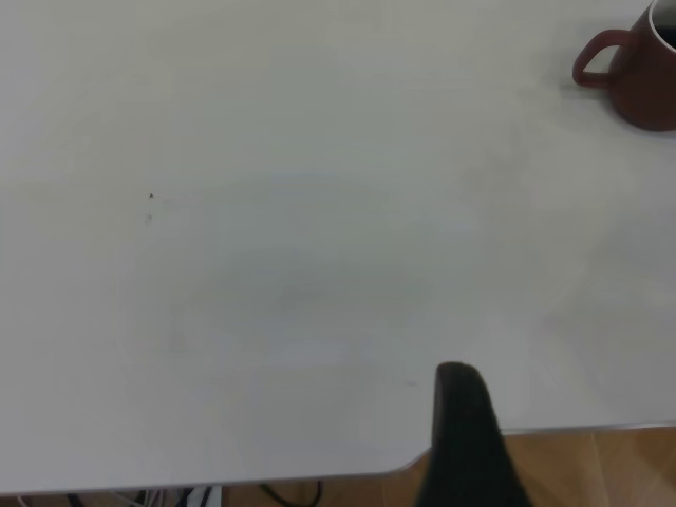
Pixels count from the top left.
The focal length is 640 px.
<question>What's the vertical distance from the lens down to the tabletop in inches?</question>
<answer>Approx. 18.2 inches.</answer>
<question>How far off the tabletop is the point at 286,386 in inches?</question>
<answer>Approx. 0.0 inches.</answer>
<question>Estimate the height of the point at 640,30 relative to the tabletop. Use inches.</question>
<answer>Approx. 3.1 inches.</answer>
